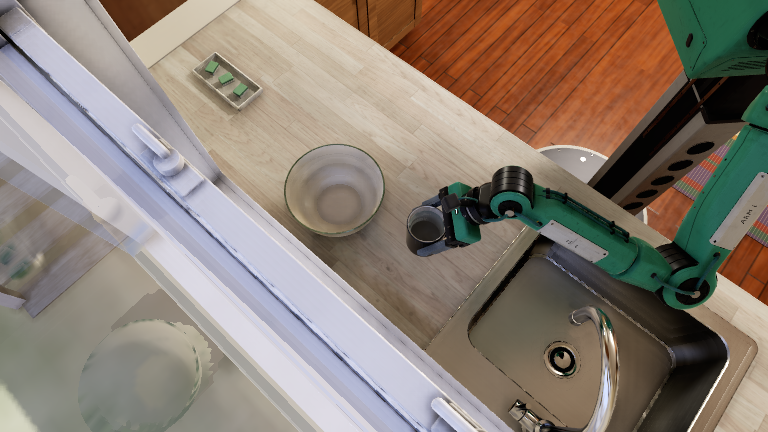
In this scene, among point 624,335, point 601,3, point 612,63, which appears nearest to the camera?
point 624,335

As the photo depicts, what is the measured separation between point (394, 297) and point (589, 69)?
197.9 cm

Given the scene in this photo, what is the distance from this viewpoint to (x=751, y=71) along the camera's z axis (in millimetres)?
901

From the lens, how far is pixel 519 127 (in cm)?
228.3

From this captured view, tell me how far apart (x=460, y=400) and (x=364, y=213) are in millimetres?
497

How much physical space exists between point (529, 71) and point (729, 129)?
136.0 centimetres

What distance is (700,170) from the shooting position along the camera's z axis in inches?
85.20

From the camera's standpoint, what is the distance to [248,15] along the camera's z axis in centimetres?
138.7

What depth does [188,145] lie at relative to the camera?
0.805 m

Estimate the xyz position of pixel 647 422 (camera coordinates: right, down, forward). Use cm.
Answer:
(61.2, 47.9, 106.5)

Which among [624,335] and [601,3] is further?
[601,3]

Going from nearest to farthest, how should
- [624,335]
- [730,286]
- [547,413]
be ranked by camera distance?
1. [547,413]
2. [730,286]
3. [624,335]

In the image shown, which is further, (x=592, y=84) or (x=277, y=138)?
(x=592, y=84)

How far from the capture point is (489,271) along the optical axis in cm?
105.8

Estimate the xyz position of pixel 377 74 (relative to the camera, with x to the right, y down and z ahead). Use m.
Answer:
(-0.018, -0.398, 1.290)

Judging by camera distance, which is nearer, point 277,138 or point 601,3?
point 277,138

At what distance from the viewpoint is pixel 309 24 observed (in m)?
1.368

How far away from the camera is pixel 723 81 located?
3.519ft

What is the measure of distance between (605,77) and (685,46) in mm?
1628

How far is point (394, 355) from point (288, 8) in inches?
52.28

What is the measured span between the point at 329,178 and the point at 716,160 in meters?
2.015

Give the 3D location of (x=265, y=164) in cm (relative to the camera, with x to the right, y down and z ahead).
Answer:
(-30.6, -13.3, 118.4)

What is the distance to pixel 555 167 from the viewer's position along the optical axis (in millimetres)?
1164
